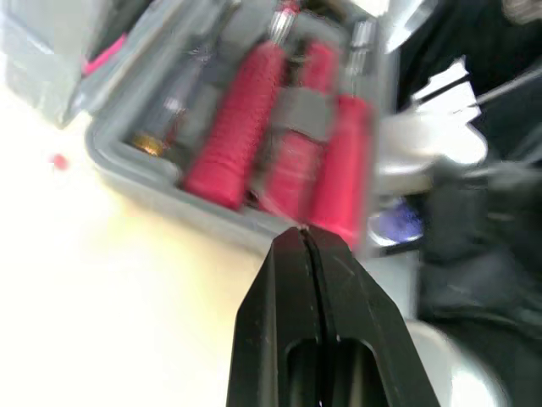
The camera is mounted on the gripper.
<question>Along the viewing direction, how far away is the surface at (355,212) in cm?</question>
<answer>approx. 14.5 cm</answer>
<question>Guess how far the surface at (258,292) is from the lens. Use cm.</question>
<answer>approx. 6.8 cm</answer>
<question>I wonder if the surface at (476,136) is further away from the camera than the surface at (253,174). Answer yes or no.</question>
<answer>yes</answer>
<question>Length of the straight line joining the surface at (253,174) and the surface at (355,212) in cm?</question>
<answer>approx. 4.7 cm</answer>
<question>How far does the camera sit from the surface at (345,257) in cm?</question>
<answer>approx. 7.3 cm</answer>
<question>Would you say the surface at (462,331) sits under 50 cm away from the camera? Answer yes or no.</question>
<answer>yes</answer>
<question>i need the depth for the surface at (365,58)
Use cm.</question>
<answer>approx. 21.1 cm</answer>
